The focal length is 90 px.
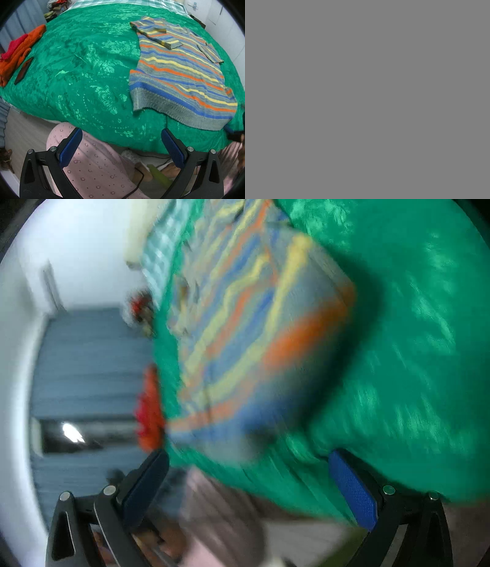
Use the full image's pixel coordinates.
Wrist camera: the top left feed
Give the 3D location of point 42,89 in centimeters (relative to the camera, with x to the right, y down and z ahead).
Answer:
(-18.5, -2.9, 16.4)

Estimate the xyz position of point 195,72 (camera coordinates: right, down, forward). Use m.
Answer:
(0.200, -0.076, 0.187)

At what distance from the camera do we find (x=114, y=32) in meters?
0.257

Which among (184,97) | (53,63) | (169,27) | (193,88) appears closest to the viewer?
(184,97)

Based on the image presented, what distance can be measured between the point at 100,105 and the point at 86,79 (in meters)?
0.062

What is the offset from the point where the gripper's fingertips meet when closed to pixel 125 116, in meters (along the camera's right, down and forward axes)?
(0.007, -0.011, 0.016)

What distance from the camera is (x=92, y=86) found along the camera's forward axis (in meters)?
0.164

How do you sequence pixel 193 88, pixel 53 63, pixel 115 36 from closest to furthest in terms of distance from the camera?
pixel 193 88 → pixel 53 63 → pixel 115 36

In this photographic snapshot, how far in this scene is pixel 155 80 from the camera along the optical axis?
13.0 cm

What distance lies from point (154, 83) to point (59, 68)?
22.1cm

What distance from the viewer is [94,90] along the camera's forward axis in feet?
0.527

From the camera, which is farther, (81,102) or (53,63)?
(53,63)

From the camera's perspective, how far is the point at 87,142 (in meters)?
0.145

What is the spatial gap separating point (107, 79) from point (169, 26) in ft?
1.389

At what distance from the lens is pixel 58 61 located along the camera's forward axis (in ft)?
0.683

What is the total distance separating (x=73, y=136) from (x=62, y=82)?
139 mm

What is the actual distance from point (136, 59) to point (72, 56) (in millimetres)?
168

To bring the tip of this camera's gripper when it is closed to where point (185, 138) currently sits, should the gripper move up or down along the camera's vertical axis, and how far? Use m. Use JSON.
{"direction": "down", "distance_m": 0.033}

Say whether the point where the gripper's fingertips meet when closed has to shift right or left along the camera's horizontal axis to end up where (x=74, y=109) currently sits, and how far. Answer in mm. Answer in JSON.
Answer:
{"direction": "left", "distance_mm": 82}

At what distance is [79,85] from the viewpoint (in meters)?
0.165

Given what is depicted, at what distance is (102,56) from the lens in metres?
0.204

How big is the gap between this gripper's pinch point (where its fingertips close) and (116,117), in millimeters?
20

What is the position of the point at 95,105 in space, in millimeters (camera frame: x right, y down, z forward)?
(-42, 8, 151)

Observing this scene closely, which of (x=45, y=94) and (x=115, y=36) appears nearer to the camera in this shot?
(x=45, y=94)

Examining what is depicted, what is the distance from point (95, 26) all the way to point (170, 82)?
355 millimetres

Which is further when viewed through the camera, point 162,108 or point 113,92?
point 113,92

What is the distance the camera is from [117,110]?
15.0cm
